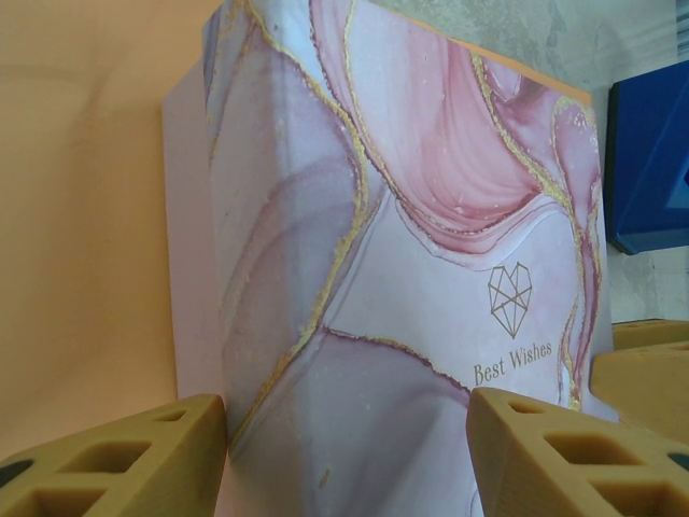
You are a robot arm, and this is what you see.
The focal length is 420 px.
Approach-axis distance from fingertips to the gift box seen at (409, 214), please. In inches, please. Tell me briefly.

Looks like 0.7 inches.

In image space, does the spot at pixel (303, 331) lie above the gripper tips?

Yes.

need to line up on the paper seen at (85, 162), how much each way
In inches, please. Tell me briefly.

It needs 2.8 inches left and 1.8 inches up.

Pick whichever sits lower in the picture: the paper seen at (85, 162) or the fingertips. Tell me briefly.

The fingertips are lower in the picture.

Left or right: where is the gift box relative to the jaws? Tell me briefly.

It's right for the gift box.

